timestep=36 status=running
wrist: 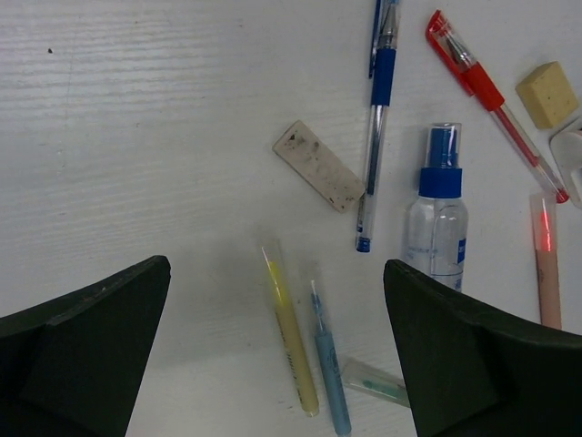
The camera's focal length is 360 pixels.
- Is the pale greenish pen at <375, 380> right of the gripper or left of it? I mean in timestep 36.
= right
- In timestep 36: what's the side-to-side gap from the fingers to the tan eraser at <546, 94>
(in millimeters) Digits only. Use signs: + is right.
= 158
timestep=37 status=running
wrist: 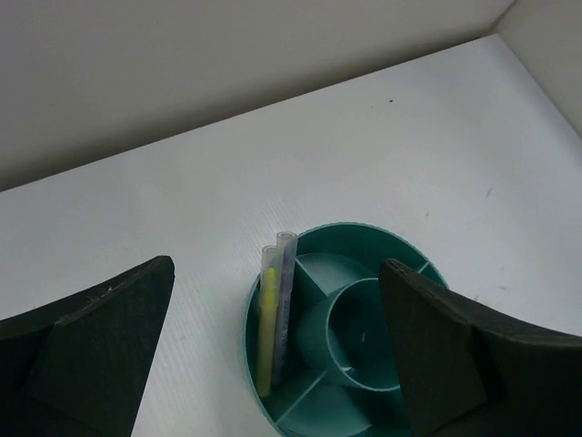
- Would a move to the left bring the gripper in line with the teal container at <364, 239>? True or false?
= false
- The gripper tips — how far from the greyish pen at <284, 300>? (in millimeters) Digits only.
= 75
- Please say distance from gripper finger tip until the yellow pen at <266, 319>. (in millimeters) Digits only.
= 80
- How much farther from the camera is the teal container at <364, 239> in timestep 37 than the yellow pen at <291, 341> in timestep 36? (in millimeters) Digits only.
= 43
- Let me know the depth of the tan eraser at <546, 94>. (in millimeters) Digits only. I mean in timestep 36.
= 208
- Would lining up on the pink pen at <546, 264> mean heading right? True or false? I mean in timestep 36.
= true
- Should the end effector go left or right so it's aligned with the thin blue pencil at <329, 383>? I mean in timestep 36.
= right
